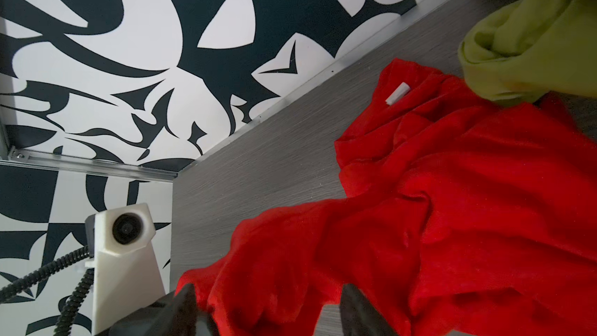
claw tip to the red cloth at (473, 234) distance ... 16 centimetres
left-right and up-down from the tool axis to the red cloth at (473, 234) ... 14 centimetres to the right and 3 centimetres down
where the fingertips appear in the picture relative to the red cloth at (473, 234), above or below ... below
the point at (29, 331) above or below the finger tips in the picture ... below
